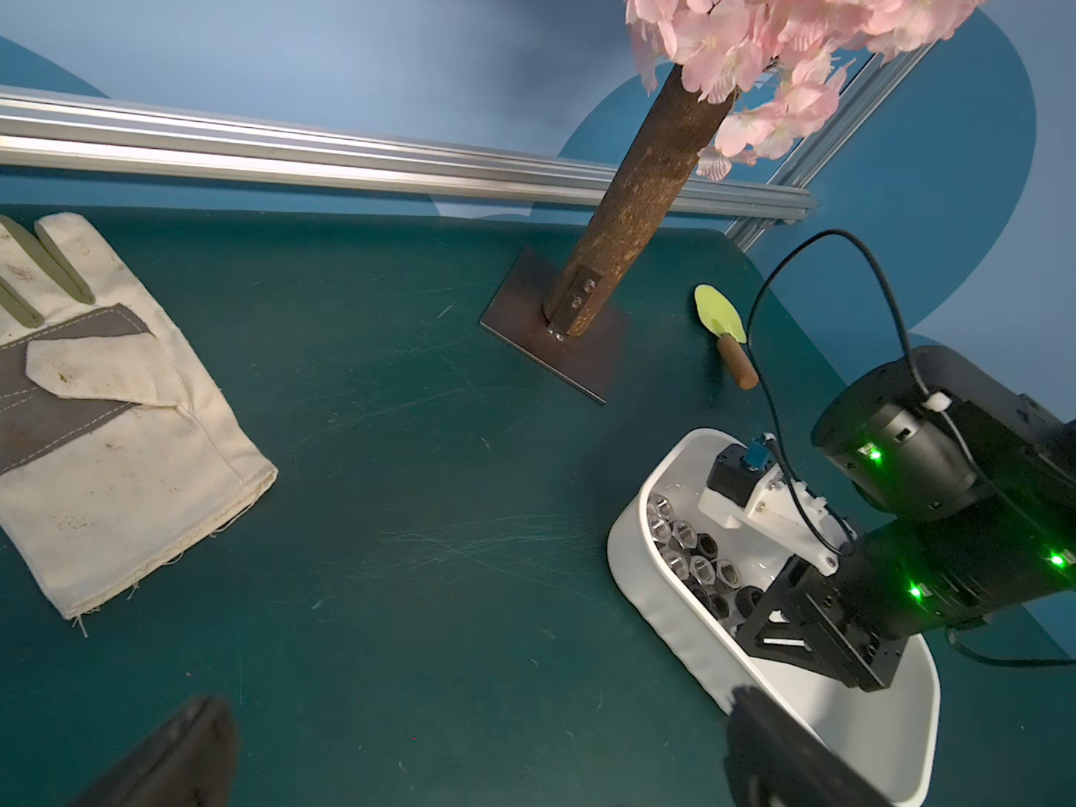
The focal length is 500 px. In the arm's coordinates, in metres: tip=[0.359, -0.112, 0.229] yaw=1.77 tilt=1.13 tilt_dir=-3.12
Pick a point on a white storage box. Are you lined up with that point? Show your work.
White storage box: pixel (878, 729)
Going straight down, the gripper lands at: (331, 759)
Gap right in the image ≈ 0.385 m
Gap up in the image ≈ 0.021 m
Image right, in the arm's axes = (cos(yaw), sin(yaw)) = (cos(1.77), sin(1.77)) = (-0.198, 0.980)
Image up, in the arm's axes = (-sin(yaw), cos(yaw)) = (-0.980, -0.198)
Move = gap right × image right + gap up × image up = 0.385 × (-0.198, 0.980) + 0.021 × (-0.980, -0.198) = (-0.097, 0.373) m
Target = tip + move = (0.359, -0.112) + (-0.097, 0.373) = (0.262, 0.261) m
Distance to move = √((-0.097)² + 0.373²) = 0.385 m
Lined up (within 0.02 m)? 0.385 ≥ 0.02, so no
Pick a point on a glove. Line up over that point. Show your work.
Glove: pixel (66, 393)
Going straight down, the gripper lands at: (331, 759)
Gap right in the image ≈ -0.182 m
Gap up in the image ≈ 0.165 m
Image right, in the arm's axes = (cos(yaw), sin(yaw)) = (cos(1.77), sin(1.77)) = (-0.198, 0.980)
Image up, in the arm's axes = (-sin(yaw), cos(yaw)) = (-0.980, -0.198)
Move = gap right × image right + gap up × image up = -0.182 × (-0.198, 0.980) + 0.165 × (-0.980, -0.198) = (-0.126, -0.211) m
Target = tip + move = (0.359, -0.112) + (-0.126, -0.211) = (0.233, -0.323) m
Distance to move = √((-0.126)² + (-0.211)²) = 0.246 m
Lined up before moving (within 0.02 m)? 0.246 ≥ 0.02, so no
